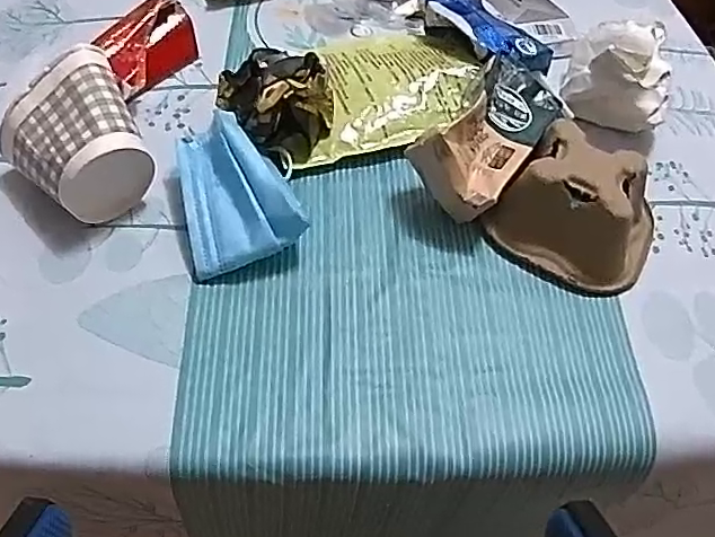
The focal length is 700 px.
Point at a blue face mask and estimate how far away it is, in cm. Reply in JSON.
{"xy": [235, 212], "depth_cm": 38.3}
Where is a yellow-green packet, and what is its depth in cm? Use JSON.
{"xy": [398, 99], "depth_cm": 45.4}
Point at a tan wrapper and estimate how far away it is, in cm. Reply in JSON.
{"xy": [471, 161], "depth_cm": 38.9}
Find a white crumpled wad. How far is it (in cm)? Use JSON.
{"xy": [618, 73], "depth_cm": 42.5}
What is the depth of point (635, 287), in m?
0.385
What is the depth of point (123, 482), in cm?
32.2
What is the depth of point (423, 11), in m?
0.524
